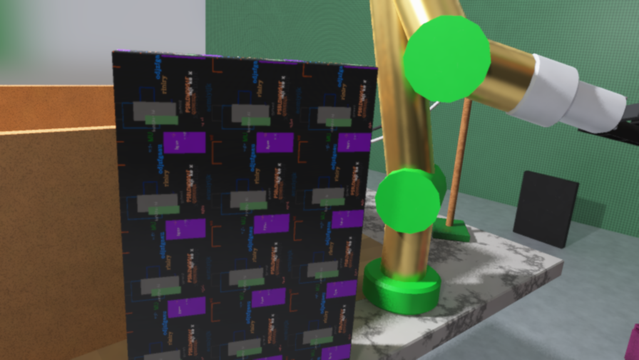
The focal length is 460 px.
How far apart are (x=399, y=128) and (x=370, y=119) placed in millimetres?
152

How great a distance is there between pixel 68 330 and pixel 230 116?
0.887 ft

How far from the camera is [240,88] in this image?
1.092 ft

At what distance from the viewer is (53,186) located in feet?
1.28

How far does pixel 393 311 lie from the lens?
550 millimetres

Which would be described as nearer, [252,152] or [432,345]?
[252,152]

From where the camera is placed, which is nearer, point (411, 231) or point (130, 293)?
point (130, 293)

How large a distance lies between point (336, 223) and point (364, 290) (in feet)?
0.73

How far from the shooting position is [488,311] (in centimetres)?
60.9

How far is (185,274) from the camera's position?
35.8cm

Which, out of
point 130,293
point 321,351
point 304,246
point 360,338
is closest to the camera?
point 130,293

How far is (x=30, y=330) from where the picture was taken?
16.00 inches

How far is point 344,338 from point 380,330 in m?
0.10

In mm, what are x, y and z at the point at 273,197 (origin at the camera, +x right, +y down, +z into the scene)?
(-37, 14, 365)

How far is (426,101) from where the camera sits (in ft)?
1.70

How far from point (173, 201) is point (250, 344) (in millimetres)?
146

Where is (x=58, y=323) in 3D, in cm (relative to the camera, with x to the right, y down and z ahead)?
(-24.1, 13.2, 42.2)

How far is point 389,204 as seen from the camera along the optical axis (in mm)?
530

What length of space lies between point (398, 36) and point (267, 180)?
24.2 centimetres

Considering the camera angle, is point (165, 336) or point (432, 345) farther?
point (432, 345)

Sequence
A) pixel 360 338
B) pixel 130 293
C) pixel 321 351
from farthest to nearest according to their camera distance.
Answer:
pixel 360 338 → pixel 321 351 → pixel 130 293

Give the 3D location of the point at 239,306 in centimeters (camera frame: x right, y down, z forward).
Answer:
(-6.7, 10.6, 38.2)

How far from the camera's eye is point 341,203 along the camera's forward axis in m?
0.39
